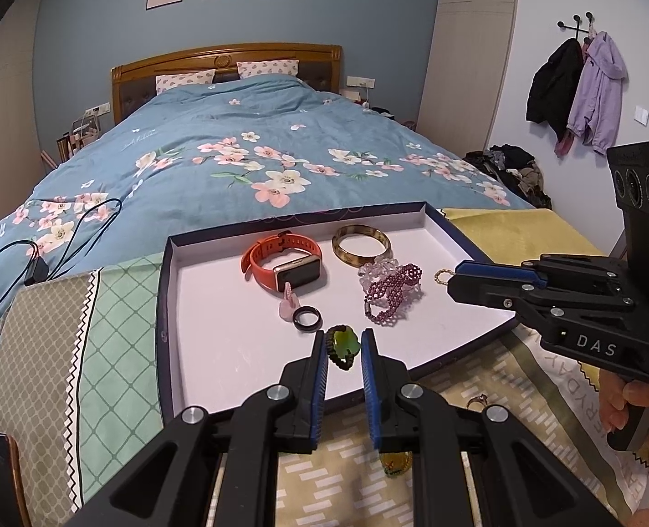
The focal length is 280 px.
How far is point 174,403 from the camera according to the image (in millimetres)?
139

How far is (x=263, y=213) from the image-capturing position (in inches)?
17.95

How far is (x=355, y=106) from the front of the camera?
56.45 inches

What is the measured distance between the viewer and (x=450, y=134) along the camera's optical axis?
2002 mm

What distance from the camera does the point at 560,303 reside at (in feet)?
0.323

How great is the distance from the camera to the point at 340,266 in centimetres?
27.1

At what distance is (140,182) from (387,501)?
701 mm

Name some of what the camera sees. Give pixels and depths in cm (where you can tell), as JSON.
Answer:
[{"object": "green-stone ring", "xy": [343, 345]}, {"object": "tray", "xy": [472, 249], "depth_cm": 27.2}]

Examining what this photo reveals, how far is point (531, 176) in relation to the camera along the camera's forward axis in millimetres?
1278

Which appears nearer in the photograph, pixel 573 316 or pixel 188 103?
pixel 573 316

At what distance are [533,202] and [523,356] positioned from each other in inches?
59.44

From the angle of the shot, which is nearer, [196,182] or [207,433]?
[207,433]

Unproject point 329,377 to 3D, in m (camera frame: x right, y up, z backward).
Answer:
(0.003, -0.079, -0.182)

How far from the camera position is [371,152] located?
2.824 feet

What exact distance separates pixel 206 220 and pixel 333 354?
1.246 ft

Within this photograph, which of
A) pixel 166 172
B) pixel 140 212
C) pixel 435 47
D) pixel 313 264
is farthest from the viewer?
pixel 435 47

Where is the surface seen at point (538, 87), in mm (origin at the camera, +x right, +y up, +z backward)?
(1227, 1053, -1029)

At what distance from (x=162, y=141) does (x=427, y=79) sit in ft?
7.818
